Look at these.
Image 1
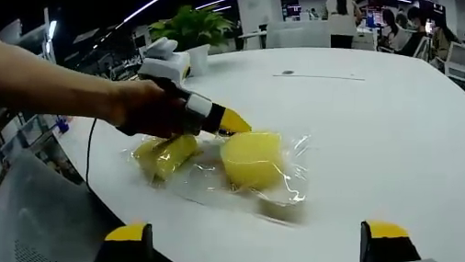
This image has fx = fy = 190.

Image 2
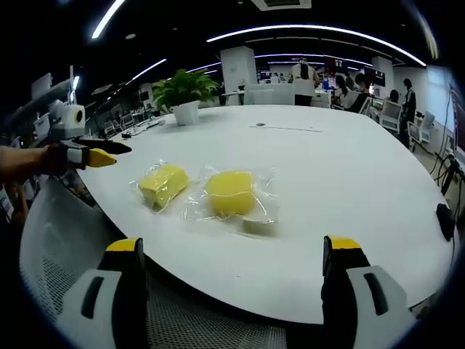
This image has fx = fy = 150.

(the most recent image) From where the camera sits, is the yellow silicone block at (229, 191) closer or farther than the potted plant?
closer
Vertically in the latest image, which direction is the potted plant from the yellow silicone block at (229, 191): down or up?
up
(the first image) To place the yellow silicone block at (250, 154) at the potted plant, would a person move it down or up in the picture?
up
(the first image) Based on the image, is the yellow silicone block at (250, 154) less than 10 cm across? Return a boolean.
true
